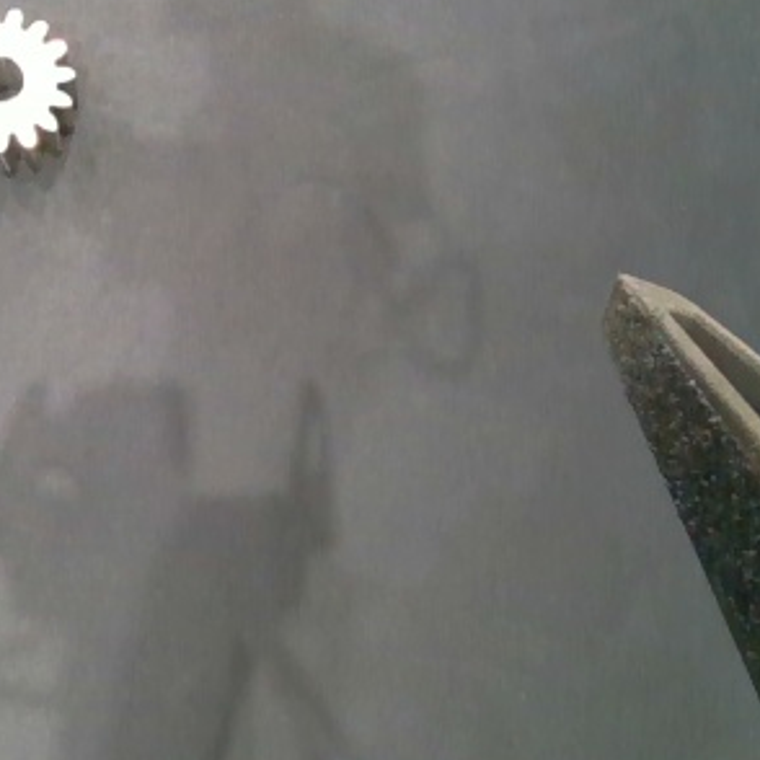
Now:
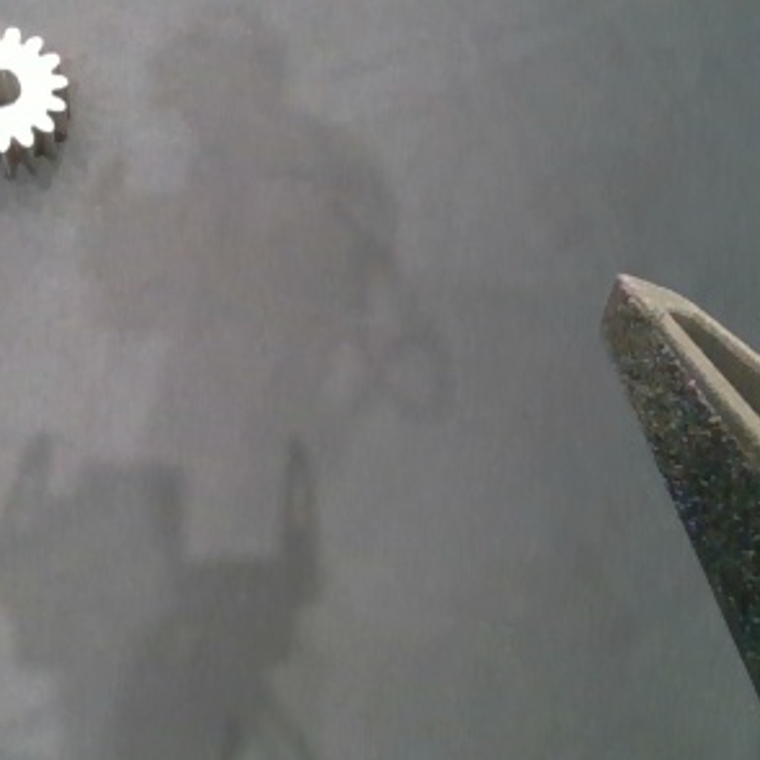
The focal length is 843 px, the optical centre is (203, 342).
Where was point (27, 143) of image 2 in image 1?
[28, 143]
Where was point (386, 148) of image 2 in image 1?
[426, 152]
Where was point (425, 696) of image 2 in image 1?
[435, 743]
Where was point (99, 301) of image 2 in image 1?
[104, 314]
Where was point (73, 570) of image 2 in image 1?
[68, 603]
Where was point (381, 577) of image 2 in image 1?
[395, 619]
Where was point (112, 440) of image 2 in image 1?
[114, 467]
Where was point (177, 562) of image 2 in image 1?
[179, 598]
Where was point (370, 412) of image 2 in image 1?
[393, 443]
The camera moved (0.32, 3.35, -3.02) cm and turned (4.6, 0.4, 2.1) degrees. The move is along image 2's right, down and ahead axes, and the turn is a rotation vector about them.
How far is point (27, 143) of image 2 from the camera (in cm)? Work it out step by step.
Match in image 1: (28, 143)
Lens distortion: small
Corrected for the turn = (28, 143) rotated by (-4.6, -0.4, -2.1) degrees = (19, 220)
Disparity in y = 220 - 143 = 77 px
Pixels from centre = 220 - 342 = -122 px
Depth = (focal length · move down - pixels from centre · move ahead) / disparity = (843 · 3.35 - (-122) · (-3.02)) / 77 = (2824.05 - 368.44) / 77 = 2455.61 / 77 = 31.9 cm
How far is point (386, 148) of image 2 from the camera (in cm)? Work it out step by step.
Match in image 1: (426, 152)
Lens distortion: small
Corrected for the turn = (426, 152) rotated by (-4.6, -0.4, -2.1) degrees = (411, 215)
Disparity in y = 215 - 148 = 67 px
Pixels from centre = 215 - 342 = -127 px
Depth = (focal length · move down - pixels from centre · move ahead) / disparity = (843 · 3.35 - (-127) · (-3.02)) / 67 = (2824.05 - 383.54) / 67 = 2440.51 / 67 = 36.4 cm
